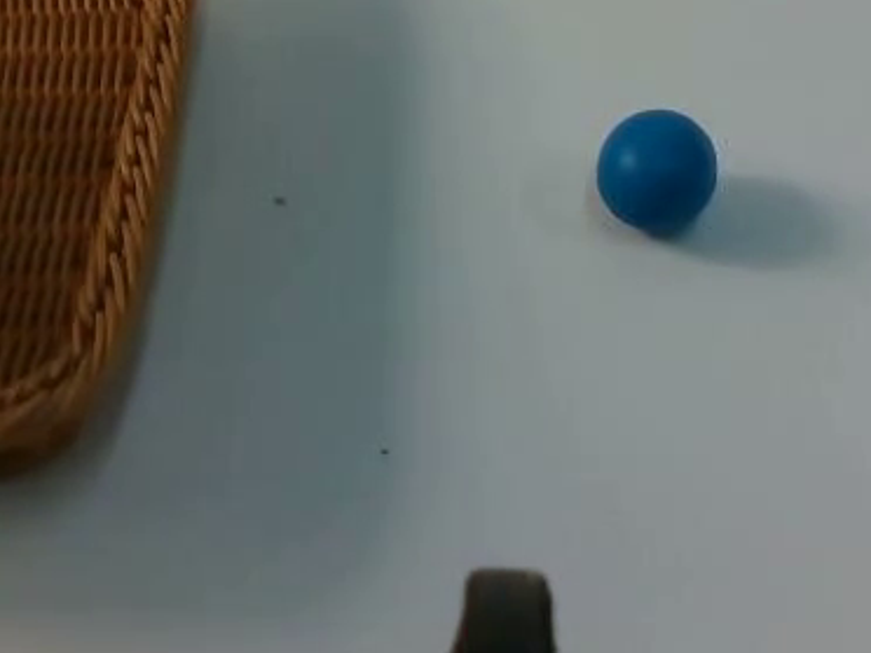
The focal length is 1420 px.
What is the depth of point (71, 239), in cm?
51.4
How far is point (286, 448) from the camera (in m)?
0.466
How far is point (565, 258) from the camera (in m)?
0.518
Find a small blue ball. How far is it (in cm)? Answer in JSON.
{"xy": [659, 167], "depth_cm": 49.5}
